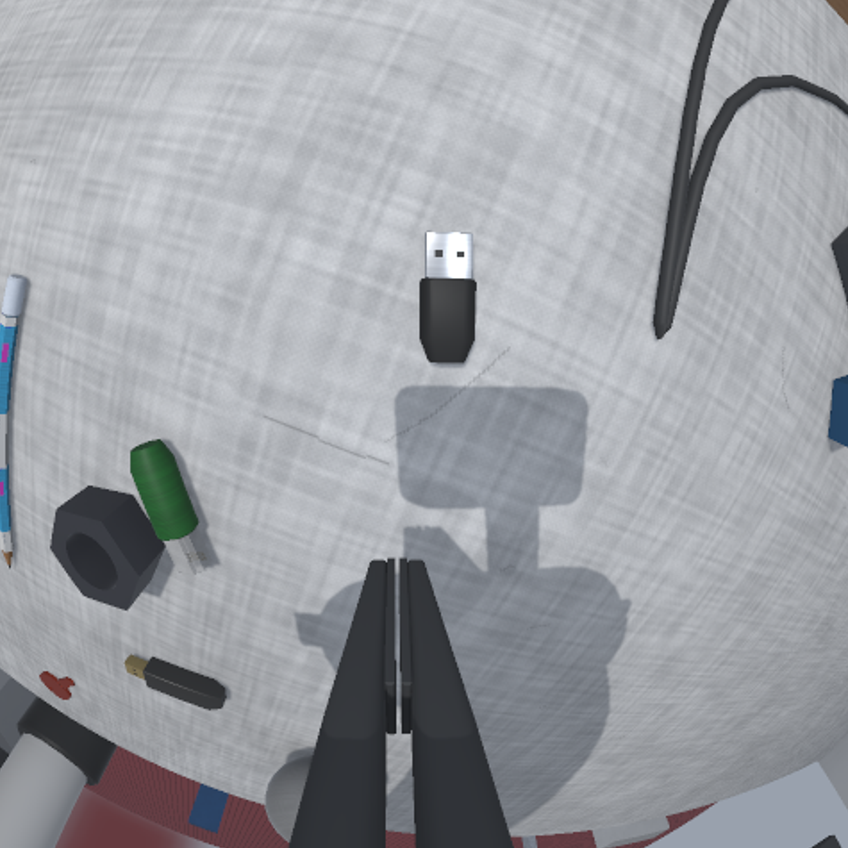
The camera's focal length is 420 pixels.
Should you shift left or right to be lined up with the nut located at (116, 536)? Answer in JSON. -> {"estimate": "left"}
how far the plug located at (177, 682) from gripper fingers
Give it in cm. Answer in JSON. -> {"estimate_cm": 14.0}
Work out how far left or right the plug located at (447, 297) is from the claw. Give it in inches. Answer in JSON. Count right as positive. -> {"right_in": 0.5}
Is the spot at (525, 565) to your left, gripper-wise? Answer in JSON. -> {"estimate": false}
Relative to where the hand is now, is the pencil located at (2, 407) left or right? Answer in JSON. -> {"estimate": "left"}
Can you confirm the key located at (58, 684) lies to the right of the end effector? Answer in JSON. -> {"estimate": false}
